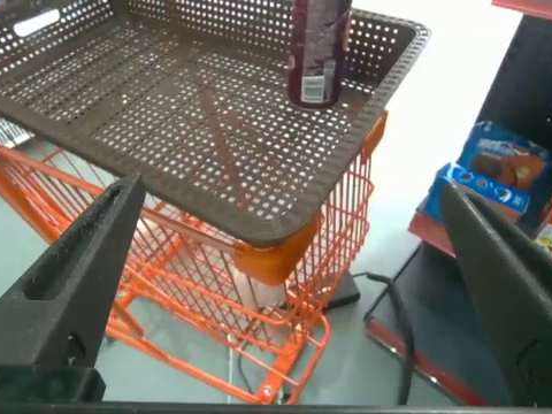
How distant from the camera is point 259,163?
16.19 inches

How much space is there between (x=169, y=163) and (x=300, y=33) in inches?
7.66

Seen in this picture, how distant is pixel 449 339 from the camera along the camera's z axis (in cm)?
104.7

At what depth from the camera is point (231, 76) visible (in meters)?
0.521

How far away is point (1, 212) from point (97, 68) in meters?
1.119

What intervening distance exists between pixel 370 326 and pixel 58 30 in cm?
101.4

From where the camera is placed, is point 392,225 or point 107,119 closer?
point 107,119

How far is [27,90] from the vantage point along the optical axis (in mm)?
503

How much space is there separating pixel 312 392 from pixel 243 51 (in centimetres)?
86.3

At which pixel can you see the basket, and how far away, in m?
(123, 104), 0.482 m

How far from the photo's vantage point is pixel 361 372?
102.9 cm

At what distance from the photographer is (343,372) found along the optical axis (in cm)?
103.0

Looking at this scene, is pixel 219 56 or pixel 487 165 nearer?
pixel 219 56

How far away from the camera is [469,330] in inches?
41.57

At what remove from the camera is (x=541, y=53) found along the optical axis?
71.8cm

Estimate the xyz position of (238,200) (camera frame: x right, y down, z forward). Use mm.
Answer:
(-38, -6, 380)

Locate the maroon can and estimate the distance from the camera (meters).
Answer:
(313, 51), 0.399 meters

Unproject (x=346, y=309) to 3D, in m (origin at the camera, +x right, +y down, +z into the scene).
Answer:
(0.212, 0.310, 1.135)

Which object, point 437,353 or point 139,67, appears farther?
point 437,353
